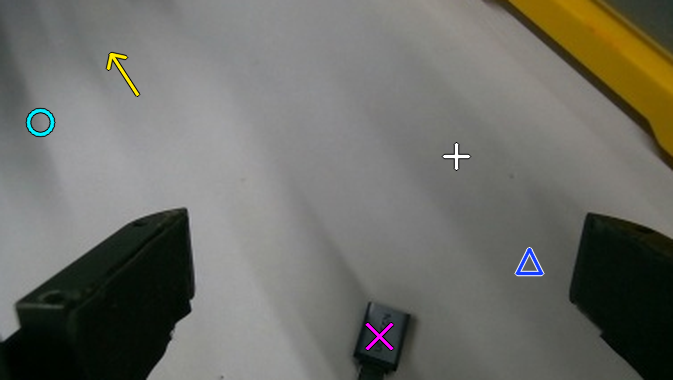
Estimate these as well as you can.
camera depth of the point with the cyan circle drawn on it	0.19 m
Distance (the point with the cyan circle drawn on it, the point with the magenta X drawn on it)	0.18 m
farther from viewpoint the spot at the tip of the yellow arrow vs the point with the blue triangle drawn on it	the spot at the tip of the yellow arrow
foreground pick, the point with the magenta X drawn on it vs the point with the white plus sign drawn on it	the point with the magenta X drawn on it
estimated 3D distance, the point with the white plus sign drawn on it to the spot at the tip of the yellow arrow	0.18 m
